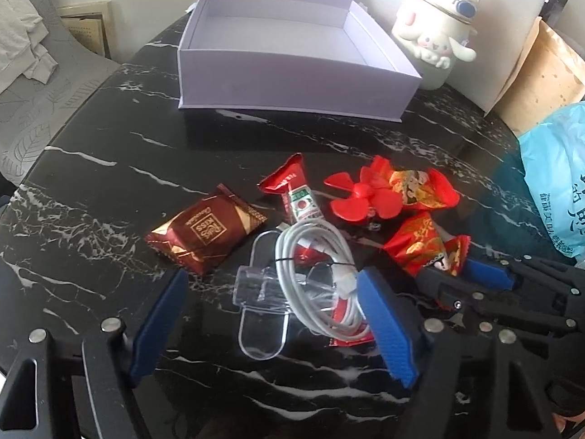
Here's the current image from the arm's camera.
If a scanner moves across this frame left to right, which of the red fan near (x=372, y=197) or the brown chocolate packet near (x=201, y=236) gets scanned earlier? -> the brown chocolate packet
In a camera frame with z pointing forward, is the z-offset from the white cartoon-dog kettle near (x=432, y=28) to the brown chocolate packet near (x=201, y=236) negative or positive? -> negative
In a depth map coloured red for near and blue for far, would the white cartoon-dog kettle near (x=432, y=28) be bluer than the brown chocolate packet near (x=201, y=236)? -> yes
Is the pixel column number of the white cartoon-dog kettle near (x=432, y=28) higher than that of the image's centre column? -> yes
Which of the image's two halves, left or right, should you print if you want the brown chocolate packet near (x=201, y=236) in the print? -> left
